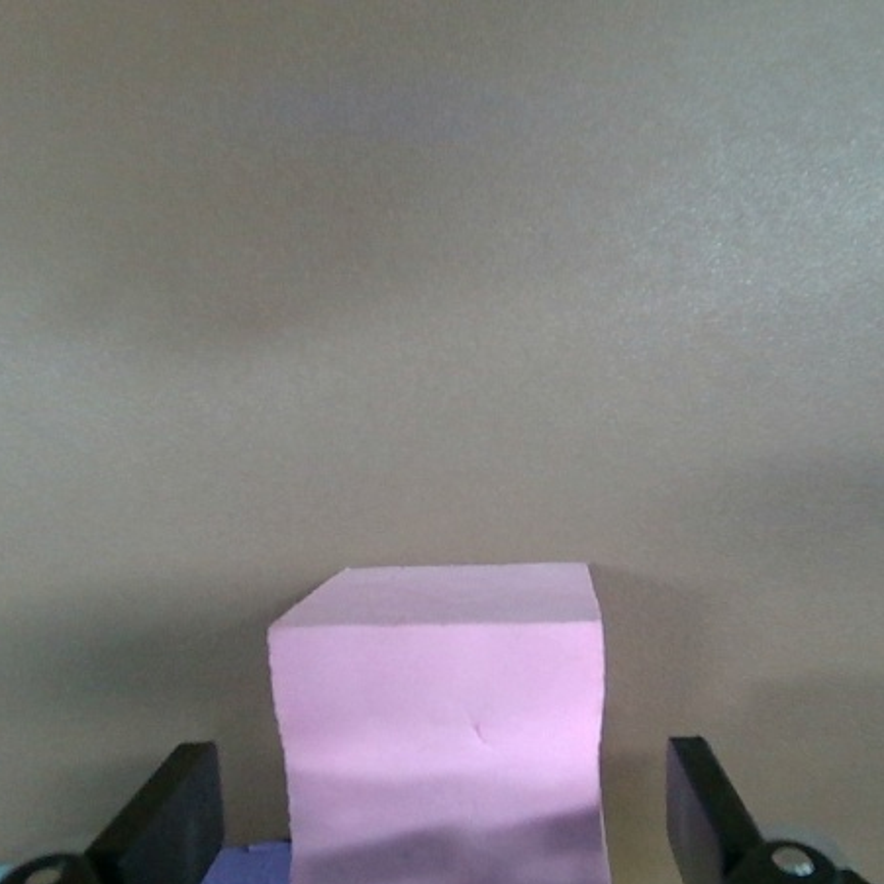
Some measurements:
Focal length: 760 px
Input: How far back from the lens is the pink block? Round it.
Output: 0.14 m
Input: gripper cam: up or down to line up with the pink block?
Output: up
